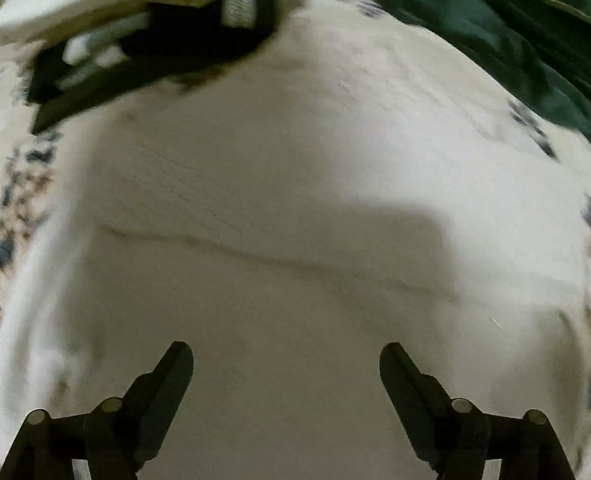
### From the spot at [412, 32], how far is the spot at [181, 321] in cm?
Approx. 26.4 cm

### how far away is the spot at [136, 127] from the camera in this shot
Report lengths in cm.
Approx. 14.9 cm

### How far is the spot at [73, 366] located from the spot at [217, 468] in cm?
Approx. 9.1 cm

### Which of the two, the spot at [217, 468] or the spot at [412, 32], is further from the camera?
The spot at [412, 32]

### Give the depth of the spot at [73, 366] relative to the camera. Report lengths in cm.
Approx. 10.8 cm

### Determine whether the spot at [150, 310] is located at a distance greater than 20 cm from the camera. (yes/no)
No

